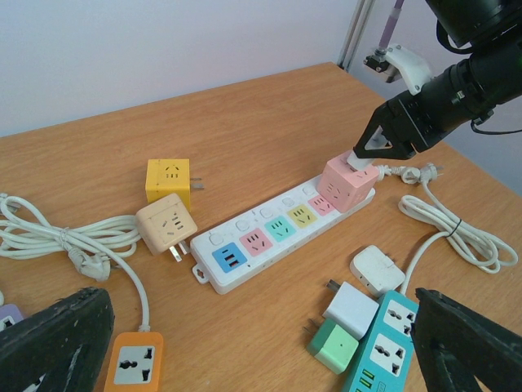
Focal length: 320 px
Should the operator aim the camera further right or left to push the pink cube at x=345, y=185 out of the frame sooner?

left

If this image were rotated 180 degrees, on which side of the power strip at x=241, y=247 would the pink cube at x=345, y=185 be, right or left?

left

